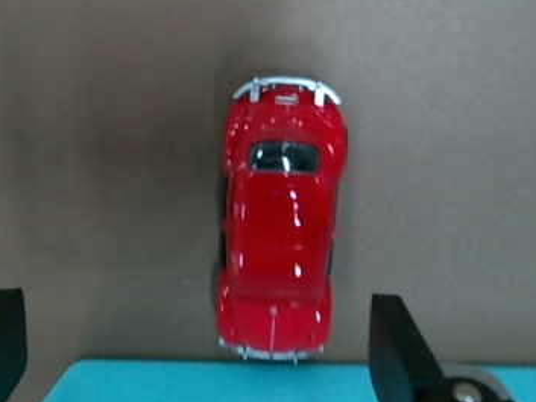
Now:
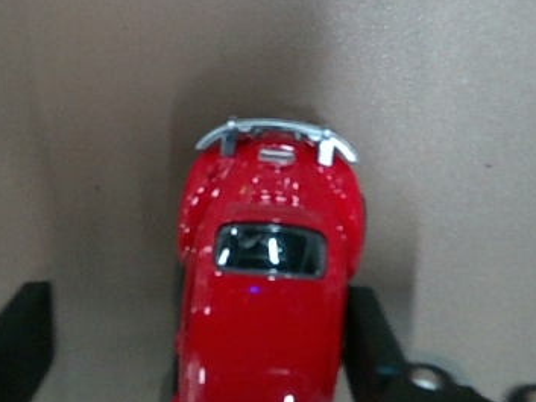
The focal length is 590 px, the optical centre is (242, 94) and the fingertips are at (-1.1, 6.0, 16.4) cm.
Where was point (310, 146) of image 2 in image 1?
[308, 93]
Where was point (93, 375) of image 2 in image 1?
[163, 260]
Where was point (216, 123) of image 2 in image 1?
[245, 80]
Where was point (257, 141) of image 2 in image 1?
[273, 91]
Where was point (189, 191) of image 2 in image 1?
[228, 127]
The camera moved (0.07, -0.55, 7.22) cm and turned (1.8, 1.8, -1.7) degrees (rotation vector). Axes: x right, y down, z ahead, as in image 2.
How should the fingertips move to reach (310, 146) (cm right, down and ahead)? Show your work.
Same point in image 1: (308, 93)
Lens distortion: small
Corrected for the turn = (308, 93) rotated by (-1.8, -1.8, 1.7) degrees = (289, 113)
Disparity in y = 113 - 146 = -33 px
Pixels from centre = 113 - 94 = 19 px
Depth = (focal length * move down - pixels from centre * move ahead) / disparity = (590 * (-0.55) - 19 * 7.22) / (-33) = (-324.5 - 137.18) / (-33) = -461.68 / (-33) = 14.0 cm
Right of the camera = (x - centre x) * depth / focal length = (310 - 242) * 14.0 / 590 = 1.6 cm
Down from the camera = (y - centre y) * depth / focal length = (146 - 94) * 14.0 / 590 = 1.2 cm
From the fingertips = (right, down, depth) - fingertips = (1.6, 1.2, 14.0) - (-1.1, 6.0, 16.4) = (2.7, -4.8, -2.4) cm
Between the fingers? no
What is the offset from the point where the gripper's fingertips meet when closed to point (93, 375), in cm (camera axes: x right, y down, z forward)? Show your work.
Same point in image 1: (163, 260)
Lens distortion: small
Corrected for the turn = (163, 260) rotated by (-1.8, -1.8, 1.7) degrees = (138, 278)
Disparity in y = 278 - 375 = -97 px
Pixels from centre = 278 - 94 = 184 px
Depth = (focal length * move down - pixels from centre * move ahead) / disparity = (590 * (-0.55) - 184 * 7.22) / (-97) = (-324.5 - 1328.48) / (-97) = -1652.98 / (-97) = 17.0 cm
Right of the camera = (x - centre x) * depth / focal length = (93 - 242) * 17.0 / 590 = -4.3 cm
Down from the camera = (y - centre y) * depth / focal length = (375 - 94) * 17.0 / 590 = 8.1 cm
From the fingertips = (right, down, depth) - fingertips = (-4.3, 8.1, 17.0) - (-1.1, 6.0, 16.4) = (-3.2, 2.1, 0.6) cm
Between the fingers? no
